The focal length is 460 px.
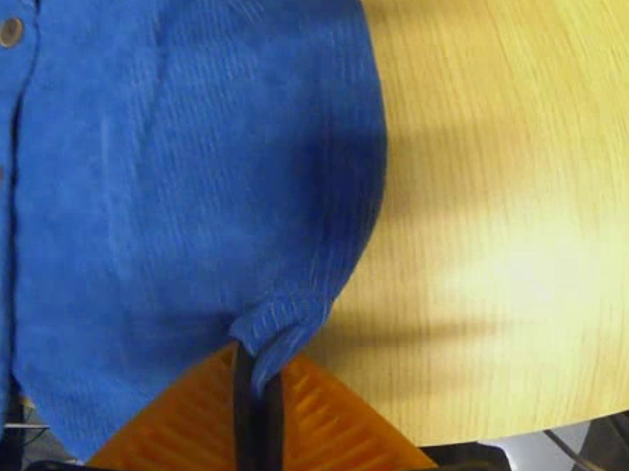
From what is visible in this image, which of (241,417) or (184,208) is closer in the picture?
(241,417)

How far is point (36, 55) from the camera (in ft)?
0.62

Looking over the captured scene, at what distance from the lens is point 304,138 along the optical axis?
16.6 centimetres

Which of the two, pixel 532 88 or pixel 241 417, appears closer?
pixel 241 417

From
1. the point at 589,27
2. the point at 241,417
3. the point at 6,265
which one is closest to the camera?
the point at 241,417

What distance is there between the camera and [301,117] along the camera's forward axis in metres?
0.17

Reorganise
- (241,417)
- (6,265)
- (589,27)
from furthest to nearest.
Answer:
(6,265)
(589,27)
(241,417)

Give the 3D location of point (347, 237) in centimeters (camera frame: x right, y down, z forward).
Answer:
(1.2, 0.1, 16.3)

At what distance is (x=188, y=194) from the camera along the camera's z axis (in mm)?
170

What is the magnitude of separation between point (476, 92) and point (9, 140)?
22.6 cm

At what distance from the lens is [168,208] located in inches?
6.74

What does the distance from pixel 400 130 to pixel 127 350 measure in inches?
5.99

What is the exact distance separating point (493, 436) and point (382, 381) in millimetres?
60

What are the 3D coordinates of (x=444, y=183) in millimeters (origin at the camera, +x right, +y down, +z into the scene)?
(51, -22, 169)

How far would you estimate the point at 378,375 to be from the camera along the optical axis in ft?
0.57

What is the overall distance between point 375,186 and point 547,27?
116 mm

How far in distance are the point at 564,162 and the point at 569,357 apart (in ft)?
0.29

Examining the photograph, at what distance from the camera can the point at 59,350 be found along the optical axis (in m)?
0.18

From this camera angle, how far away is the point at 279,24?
17.1 cm

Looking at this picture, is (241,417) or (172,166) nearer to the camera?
(241,417)

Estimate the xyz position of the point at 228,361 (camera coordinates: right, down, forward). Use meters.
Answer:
(-0.027, 0.047, 0.138)

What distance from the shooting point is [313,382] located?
12.8cm

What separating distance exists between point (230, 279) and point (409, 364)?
0.08 meters
